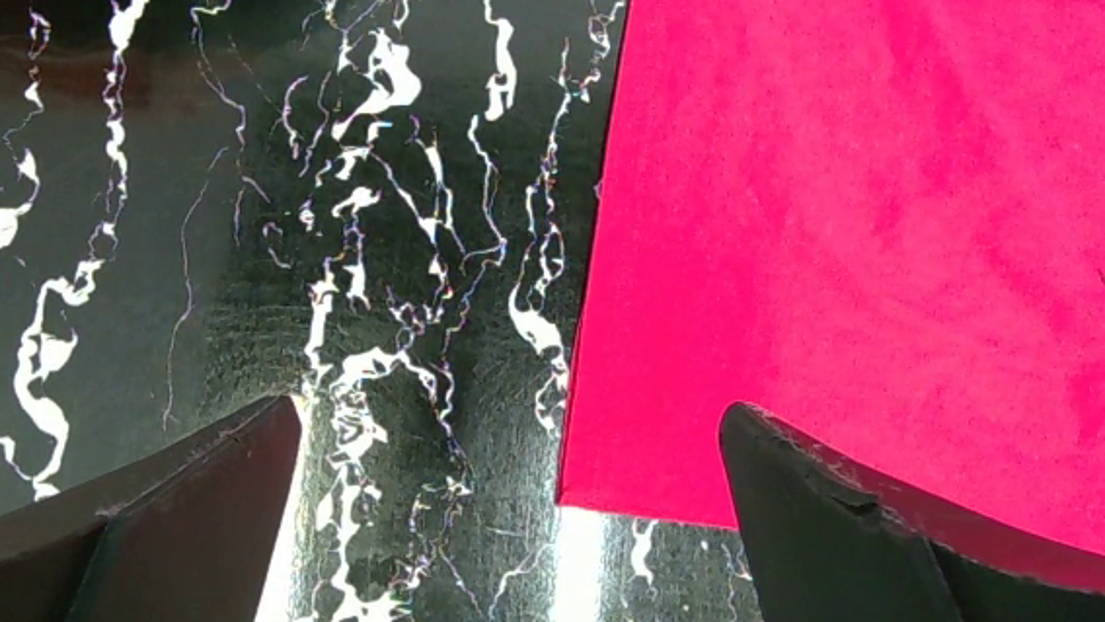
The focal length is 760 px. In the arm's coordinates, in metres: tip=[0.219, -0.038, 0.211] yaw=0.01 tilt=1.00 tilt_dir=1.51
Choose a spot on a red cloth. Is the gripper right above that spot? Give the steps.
Red cloth: pixel (870, 236)
Going straight down, the gripper lands at: (460, 419)
Offset right in the image ≈ 0.204 m
Offset up in the image ≈ 0.094 m
Image right, in the arm's axes = (cos(yaw), sin(yaw)) = (cos(0.01), sin(0.01)) = (1.000, 0.010)
Image up, in the arm's axes = (-sin(yaw), cos(yaw)) = (-0.010, 1.000)
Move = offset right × image right + offset up × image up = 0.204 × (1.000, 0.010) + 0.094 × (-0.010, 1.000) = (0.203, 0.096) m
Target = tip + move = (0.219, -0.038) + (0.203, 0.096) = (0.422, 0.058) m
Length of the move = √(0.203² + 0.096²) = 0.225 m
Lined up (within 0.02 m)? 0.225 ≥ 0.02, so no
